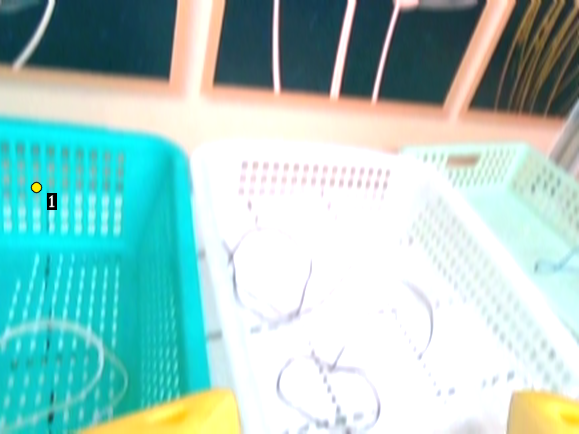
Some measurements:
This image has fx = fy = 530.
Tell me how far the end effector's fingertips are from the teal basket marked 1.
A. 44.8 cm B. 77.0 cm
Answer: A. 44.8 cm
